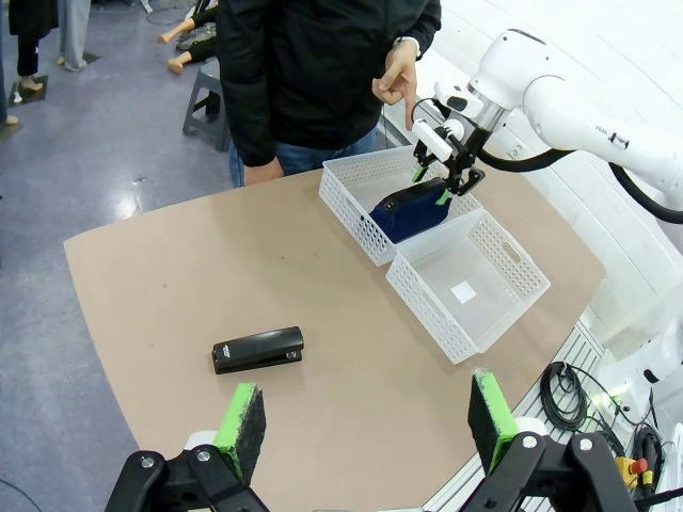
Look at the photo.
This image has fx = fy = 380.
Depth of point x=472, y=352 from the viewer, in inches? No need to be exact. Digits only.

22

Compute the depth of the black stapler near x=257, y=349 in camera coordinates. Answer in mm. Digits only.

464

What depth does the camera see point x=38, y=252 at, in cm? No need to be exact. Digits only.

127

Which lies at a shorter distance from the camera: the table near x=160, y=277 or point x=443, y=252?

table near x=160, y=277

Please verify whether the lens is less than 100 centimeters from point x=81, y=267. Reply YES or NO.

YES.

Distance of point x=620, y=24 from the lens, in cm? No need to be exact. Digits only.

116

